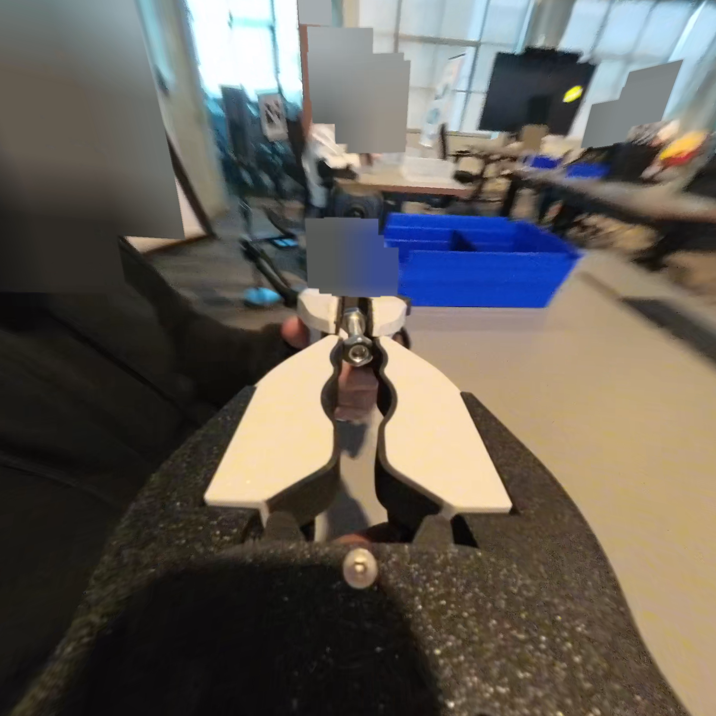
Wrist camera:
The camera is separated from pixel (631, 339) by 47.3 cm.
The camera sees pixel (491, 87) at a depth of 417.5 cm.
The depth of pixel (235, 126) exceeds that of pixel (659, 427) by 115.6 cm.
